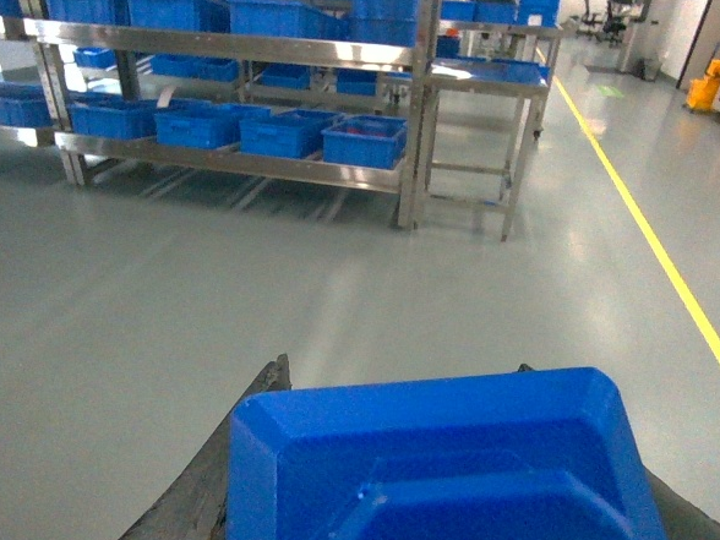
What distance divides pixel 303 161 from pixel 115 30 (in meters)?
1.038

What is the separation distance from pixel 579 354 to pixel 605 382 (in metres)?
1.931

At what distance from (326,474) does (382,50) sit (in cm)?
223.4

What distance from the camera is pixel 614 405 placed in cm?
6.2

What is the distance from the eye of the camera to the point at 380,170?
7.778 ft

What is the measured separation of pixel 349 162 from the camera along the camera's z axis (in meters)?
2.413

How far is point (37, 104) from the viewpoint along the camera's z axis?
2.699 m

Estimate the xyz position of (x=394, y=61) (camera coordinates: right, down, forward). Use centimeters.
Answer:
(14.6, -88.2, 209.5)

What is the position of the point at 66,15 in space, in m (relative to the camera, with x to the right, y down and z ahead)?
(-1.388, -1.209, 2.335)

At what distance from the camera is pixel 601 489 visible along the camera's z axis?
5.8 centimetres

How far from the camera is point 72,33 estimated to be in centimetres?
233.9

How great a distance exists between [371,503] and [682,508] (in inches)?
1.92

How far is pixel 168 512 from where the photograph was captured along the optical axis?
0.207 ft

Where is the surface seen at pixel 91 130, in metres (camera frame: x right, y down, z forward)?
(-1.425, -0.742, 2.609)

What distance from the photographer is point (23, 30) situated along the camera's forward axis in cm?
240.3

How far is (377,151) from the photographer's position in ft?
7.745

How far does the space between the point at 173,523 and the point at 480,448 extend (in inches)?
1.56
